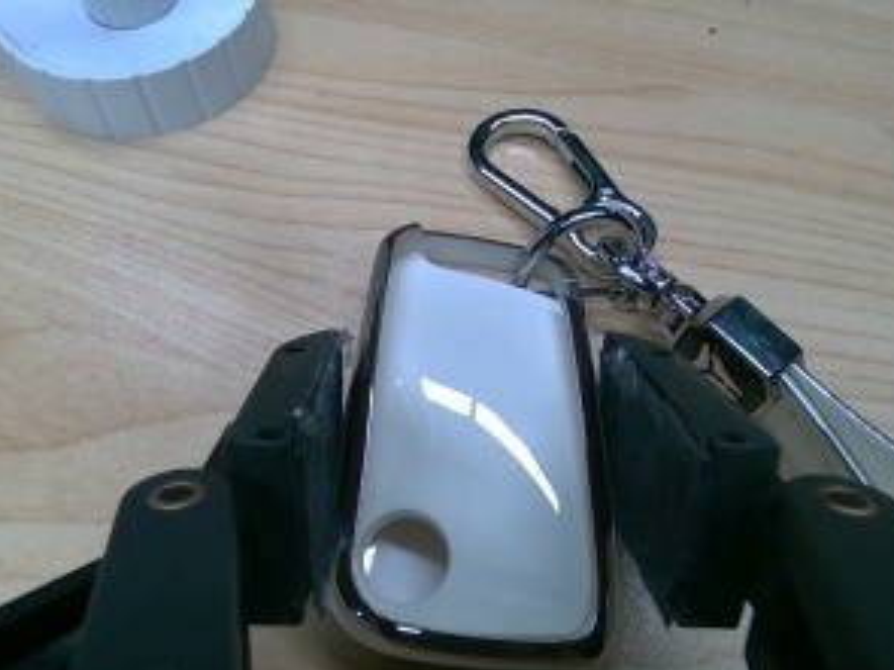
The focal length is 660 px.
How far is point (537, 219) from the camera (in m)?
0.13
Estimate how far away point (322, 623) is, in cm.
9.6
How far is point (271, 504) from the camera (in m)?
0.07
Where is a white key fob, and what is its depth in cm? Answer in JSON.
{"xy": [474, 565], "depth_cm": 7.9}
